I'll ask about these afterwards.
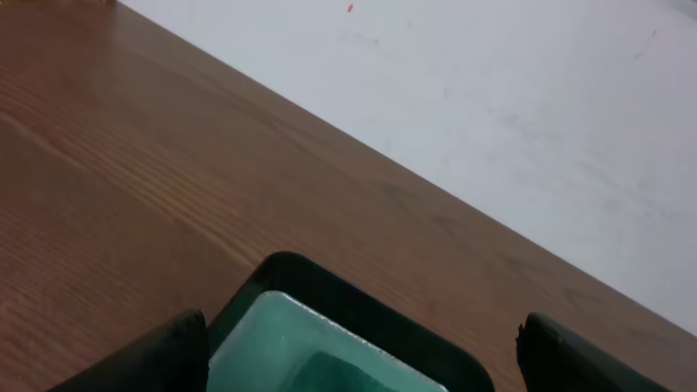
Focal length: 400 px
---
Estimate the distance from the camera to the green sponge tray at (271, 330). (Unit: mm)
277
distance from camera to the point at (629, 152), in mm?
524
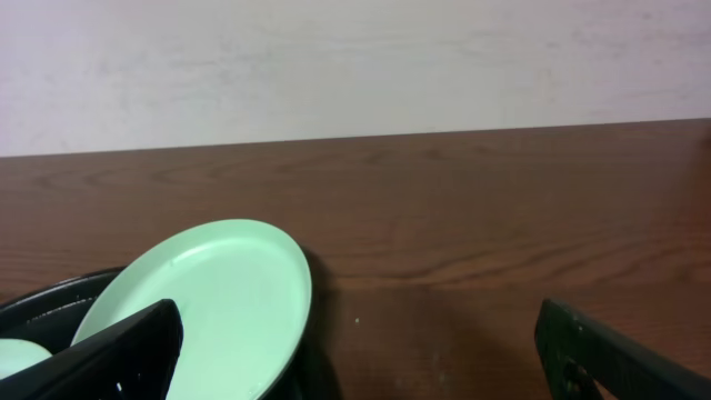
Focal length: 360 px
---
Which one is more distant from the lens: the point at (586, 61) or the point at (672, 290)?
point at (586, 61)
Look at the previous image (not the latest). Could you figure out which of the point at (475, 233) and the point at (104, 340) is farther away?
point at (475, 233)
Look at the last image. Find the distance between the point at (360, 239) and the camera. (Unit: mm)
390
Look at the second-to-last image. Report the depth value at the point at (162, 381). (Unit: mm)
77
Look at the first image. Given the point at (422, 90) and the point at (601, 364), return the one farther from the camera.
point at (422, 90)
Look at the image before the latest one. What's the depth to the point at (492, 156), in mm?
576
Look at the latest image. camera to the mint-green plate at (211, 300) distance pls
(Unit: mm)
301
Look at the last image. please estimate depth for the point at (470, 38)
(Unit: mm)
524
